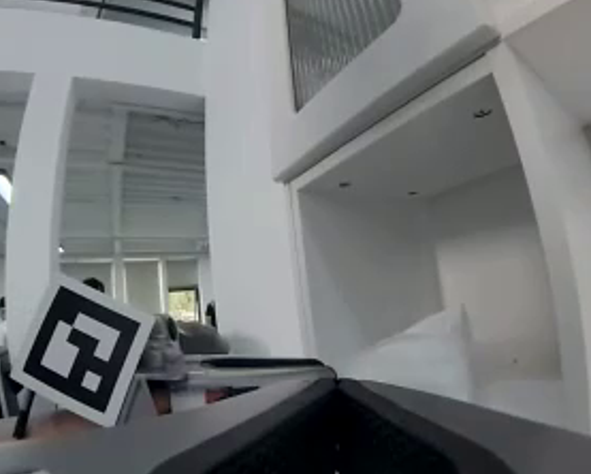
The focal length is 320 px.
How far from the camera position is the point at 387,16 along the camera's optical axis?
0.23m

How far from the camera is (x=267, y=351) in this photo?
106.9 centimetres

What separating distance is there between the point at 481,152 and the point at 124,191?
354.3cm

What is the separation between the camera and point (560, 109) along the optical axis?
0.21 metres

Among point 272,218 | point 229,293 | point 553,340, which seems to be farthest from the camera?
point 229,293

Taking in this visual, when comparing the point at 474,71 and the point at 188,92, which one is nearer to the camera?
the point at 474,71

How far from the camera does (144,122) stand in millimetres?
2244

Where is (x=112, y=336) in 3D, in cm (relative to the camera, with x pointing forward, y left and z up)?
(16.3, 9.9, -5.4)

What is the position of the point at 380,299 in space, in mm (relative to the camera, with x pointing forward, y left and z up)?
(417, -112, -85)

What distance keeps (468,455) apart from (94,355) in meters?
0.17

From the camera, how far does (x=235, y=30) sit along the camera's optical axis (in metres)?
1.41

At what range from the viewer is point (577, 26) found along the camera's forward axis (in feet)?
0.44

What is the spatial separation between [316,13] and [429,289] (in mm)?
419

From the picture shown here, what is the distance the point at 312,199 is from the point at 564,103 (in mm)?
299

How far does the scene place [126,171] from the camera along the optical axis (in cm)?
282.9

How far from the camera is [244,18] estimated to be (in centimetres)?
129.9

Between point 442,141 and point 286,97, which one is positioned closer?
point 442,141

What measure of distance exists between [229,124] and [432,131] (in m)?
1.32

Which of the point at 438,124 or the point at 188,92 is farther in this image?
the point at 188,92

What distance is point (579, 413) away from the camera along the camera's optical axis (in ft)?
0.42

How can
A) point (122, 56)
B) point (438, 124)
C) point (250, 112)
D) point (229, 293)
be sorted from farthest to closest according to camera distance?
1. point (122, 56)
2. point (229, 293)
3. point (250, 112)
4. point (438, 124)

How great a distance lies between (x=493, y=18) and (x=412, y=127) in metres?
0.11

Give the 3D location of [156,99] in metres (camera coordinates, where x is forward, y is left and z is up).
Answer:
(1.830, 0.869, 0.824)
